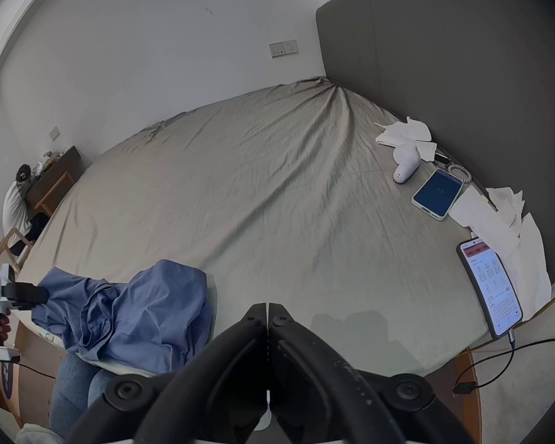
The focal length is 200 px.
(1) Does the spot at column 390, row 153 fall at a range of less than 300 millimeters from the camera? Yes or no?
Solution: No
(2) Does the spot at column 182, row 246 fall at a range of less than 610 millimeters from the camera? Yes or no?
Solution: Yes
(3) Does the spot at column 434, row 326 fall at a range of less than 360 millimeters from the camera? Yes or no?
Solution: Yes
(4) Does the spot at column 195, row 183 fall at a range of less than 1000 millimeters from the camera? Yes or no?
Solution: Yes
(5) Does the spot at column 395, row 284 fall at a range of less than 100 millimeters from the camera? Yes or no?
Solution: No
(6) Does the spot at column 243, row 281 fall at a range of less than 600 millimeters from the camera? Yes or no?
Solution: Yes
